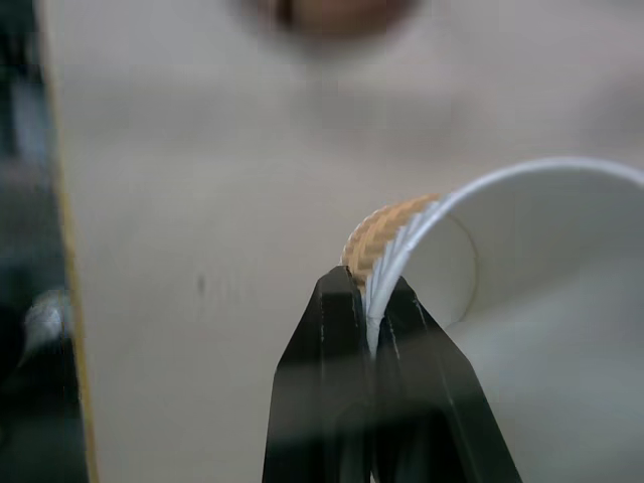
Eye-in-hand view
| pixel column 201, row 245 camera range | 7 inches |
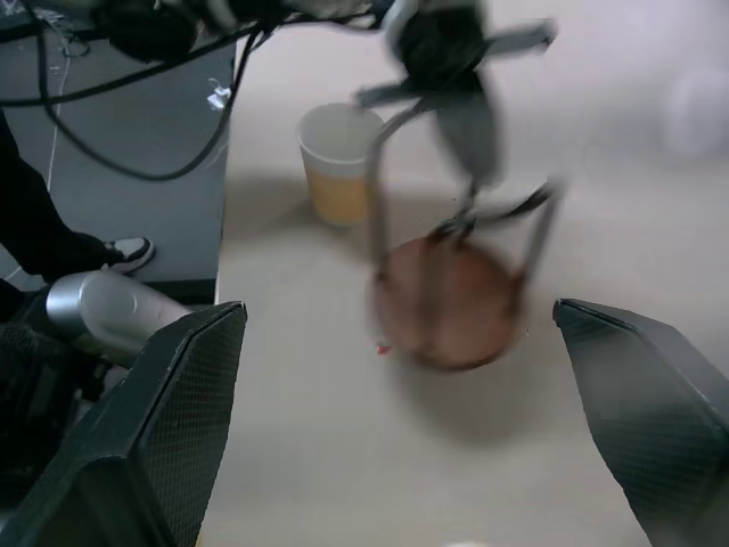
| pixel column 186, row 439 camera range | 3 inches |
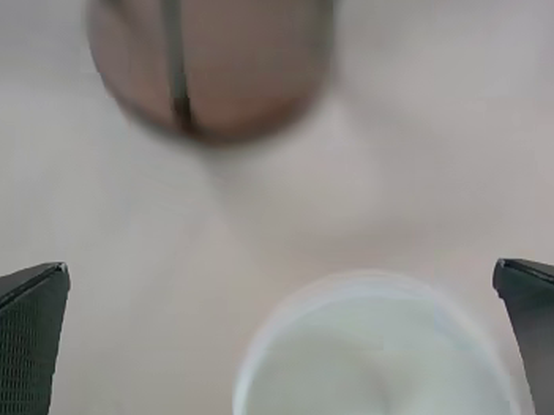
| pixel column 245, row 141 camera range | 10 inches |
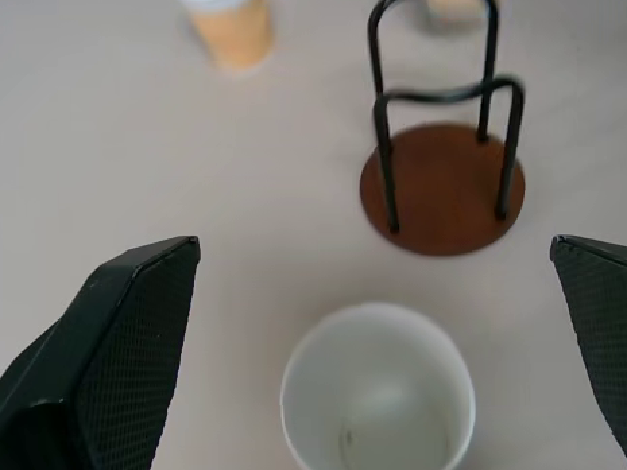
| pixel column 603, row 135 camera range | 13 inches |
